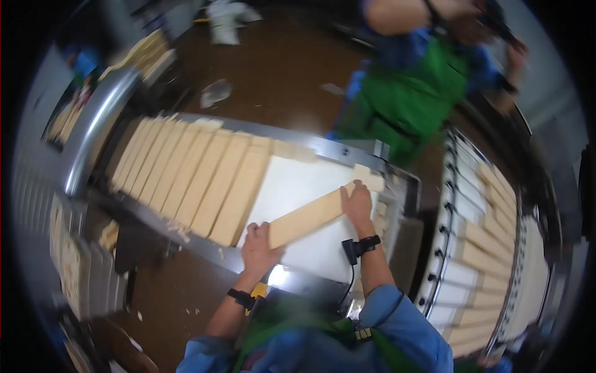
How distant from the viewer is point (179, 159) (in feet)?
2.061

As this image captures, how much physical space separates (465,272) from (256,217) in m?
0.903

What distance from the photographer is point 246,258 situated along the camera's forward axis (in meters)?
0.483

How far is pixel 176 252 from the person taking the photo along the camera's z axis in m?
1.414

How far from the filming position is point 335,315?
1.844 ft

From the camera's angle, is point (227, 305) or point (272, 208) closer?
point (227, 305)

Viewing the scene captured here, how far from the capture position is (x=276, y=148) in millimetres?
651

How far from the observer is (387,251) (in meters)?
1.065

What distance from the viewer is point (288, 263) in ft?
1.859

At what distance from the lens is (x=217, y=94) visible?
1.624 metres

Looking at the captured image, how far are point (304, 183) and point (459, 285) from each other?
2.599ft

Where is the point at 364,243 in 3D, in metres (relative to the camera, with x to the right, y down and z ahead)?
(0.153, 0.131, 0.462)

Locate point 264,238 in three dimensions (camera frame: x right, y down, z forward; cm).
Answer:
(-11.1, 12.6, 51.4)

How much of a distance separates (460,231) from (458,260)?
0.123m

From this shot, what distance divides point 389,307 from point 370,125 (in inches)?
25.16

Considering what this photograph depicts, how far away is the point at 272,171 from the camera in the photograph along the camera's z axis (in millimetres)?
637

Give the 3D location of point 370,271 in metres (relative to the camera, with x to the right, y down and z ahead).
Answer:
(0.162, 0.195, 0.426)

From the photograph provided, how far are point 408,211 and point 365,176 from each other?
128.1 centimetres

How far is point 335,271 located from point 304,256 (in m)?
0.110
